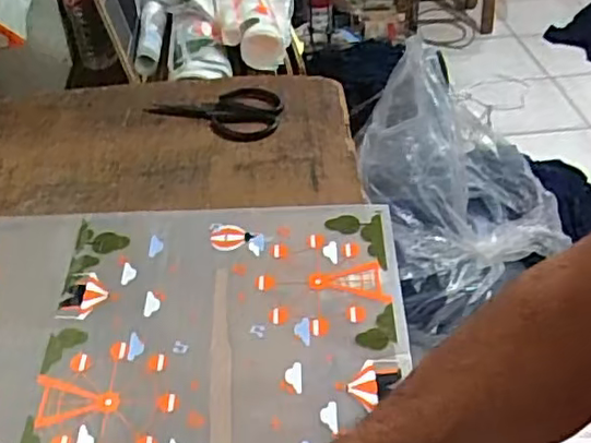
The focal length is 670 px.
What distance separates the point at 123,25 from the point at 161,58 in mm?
91

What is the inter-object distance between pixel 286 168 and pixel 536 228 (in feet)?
3.317

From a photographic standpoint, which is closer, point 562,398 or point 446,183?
point 562,398

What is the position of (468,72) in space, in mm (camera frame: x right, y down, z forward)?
(695, -604, 2746)

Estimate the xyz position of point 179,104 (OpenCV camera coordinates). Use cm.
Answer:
(-16.7, -16.9, 94.8)

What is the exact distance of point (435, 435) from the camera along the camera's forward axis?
41.1cm

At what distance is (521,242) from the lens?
1.647 metres

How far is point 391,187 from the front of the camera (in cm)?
164.3

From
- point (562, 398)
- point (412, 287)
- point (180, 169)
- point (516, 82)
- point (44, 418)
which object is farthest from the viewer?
point (516, 82)

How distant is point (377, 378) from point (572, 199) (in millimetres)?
1361

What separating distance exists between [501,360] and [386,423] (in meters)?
0.082

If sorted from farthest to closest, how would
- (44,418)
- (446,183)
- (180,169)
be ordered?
(446,183) > (180,169) > (44,418)

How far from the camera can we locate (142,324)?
2.306 feet

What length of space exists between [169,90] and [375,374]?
0.538 meters

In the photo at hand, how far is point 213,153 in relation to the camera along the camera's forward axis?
88.4 cm

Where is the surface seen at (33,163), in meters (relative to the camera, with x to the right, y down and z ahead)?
(-0.353, -0.079, 0.874)

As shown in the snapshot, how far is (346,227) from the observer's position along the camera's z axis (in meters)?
0.787

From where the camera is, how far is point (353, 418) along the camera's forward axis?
623mm

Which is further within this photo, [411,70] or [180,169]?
[411,70]

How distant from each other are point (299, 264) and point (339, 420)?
0.191 m

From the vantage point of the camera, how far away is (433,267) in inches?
62.09

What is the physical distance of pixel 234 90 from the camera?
0.954 metres
